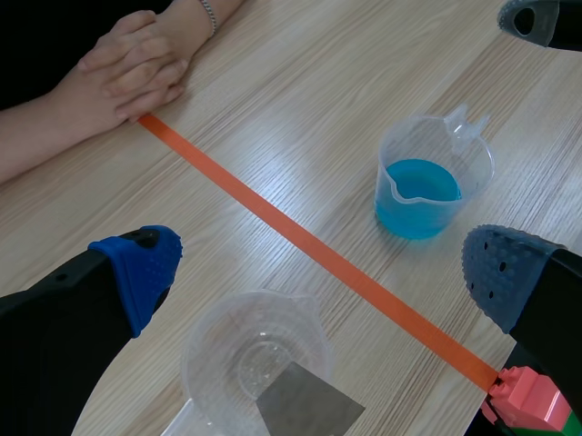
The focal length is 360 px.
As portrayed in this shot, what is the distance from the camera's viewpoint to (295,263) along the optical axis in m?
0.35

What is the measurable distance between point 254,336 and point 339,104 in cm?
29.7

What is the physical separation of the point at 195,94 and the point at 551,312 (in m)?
0.47

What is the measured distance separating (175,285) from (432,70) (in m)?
0.41

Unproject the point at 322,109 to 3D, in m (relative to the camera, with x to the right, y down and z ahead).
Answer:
(0.035, -0.143, 0.443)

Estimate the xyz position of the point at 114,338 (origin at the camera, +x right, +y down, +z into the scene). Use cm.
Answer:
(-4.3, 2.7, 8.5)

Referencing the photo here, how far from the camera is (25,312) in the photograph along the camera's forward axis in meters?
0.06

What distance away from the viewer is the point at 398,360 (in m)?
0.30

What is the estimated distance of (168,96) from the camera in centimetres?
45.0

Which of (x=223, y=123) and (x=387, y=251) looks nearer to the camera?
(x=387, y=251)

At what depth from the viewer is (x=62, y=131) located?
0.41m

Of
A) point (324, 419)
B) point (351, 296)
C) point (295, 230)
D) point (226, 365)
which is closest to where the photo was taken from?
point (324, 419)

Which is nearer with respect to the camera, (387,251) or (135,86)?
(387,251)

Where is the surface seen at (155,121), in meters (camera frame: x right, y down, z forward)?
(-0.173, -0.130, 0.446)

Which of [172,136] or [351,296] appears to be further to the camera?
[172,136]

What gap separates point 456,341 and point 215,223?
25.1 centimetres

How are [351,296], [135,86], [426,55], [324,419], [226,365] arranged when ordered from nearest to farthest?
1. [324,419]
2. [226,365]
3. [351,296]
4. [135,86]
5. [426,55]

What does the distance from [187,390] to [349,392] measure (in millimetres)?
137

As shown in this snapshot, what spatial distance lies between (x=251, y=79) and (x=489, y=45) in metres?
0.33

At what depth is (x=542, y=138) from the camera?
407 millimetres

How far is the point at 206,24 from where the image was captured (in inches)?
19.45

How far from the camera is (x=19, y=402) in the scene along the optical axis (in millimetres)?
60

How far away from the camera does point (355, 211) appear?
371 mm
